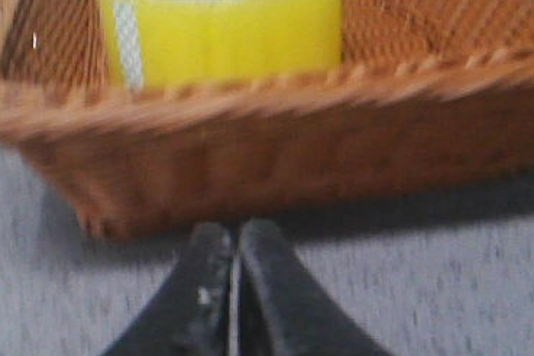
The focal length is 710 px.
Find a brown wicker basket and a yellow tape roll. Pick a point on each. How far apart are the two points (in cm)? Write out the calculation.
Brown wicker basket: pixel (508, 10), depth ~ 31.5 cm
Yellow tape roll: pixel (212, 10), depth ~ 27.3 cm
Difference in the image plane ~ 12.9 cm
Depth difference = 31.5 - 27.3 = 4.2 cm
Distance = sqrt(difference in the image plane**2 + depth difference**2) = sqrt(12.9**2 + 4.2**2) = 13.6 cm
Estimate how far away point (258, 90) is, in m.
0.199
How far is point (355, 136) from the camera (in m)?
0.224
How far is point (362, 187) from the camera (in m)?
0.251
